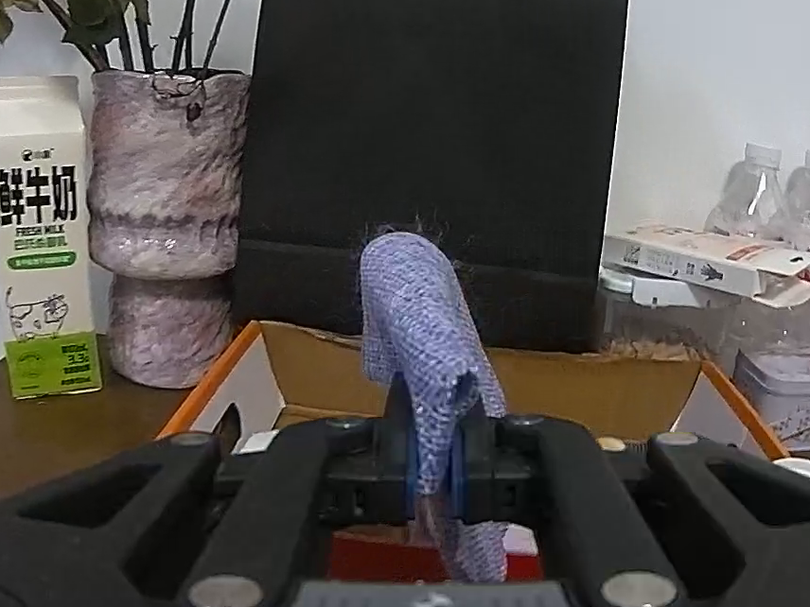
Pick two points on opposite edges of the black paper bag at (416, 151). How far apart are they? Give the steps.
Actual size ≈ 24.9 cm
Edges: (246, 137), (610, 168)
Size in pixels = sqrt((610 - 246)^2 + (168 - 137)^2) = 365 px
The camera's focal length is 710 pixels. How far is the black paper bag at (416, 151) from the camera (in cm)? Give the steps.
Depth = focal length * actual size / size in pixels = 710 * 24.9 / 365 = 48.4 cm
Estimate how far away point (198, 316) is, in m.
0.510
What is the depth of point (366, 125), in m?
0.473
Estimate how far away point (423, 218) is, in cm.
48.1
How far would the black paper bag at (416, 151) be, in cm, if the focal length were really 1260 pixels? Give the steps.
Depth = focal length * actual size / size in pixels = 1260 * 24.9 / 365 = 86.0 cm
